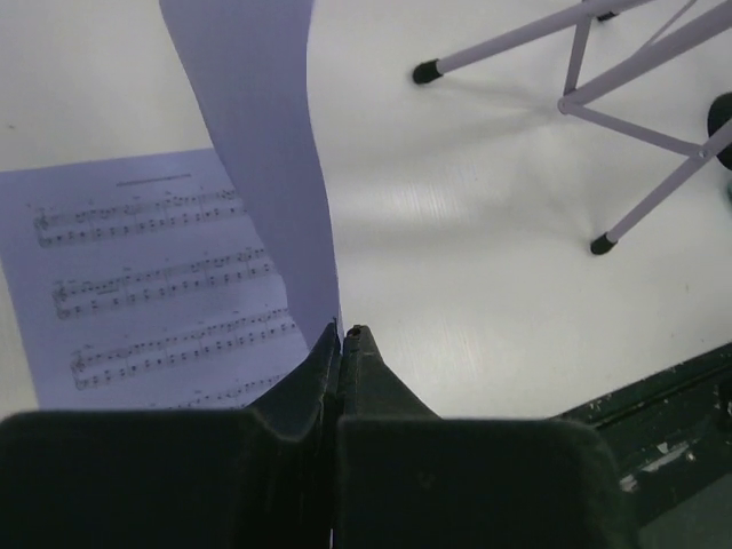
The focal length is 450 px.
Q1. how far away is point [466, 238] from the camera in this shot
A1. 44.5 cm

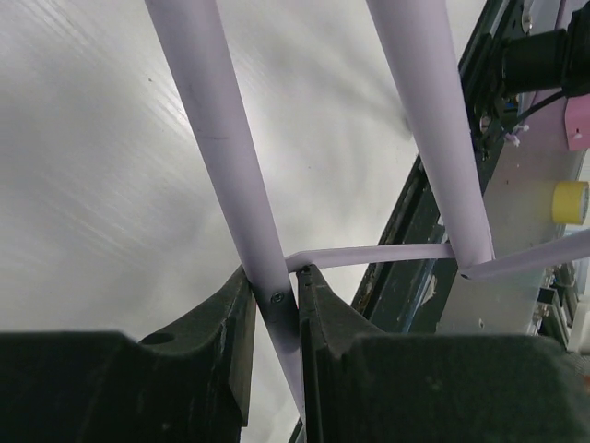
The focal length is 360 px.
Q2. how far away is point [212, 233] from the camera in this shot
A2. 19.5 cm

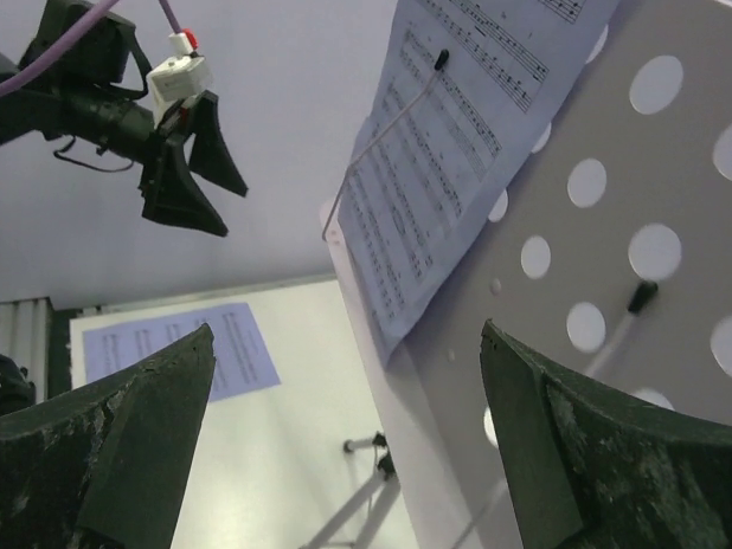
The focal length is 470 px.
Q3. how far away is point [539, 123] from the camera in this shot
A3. 21.8 cm

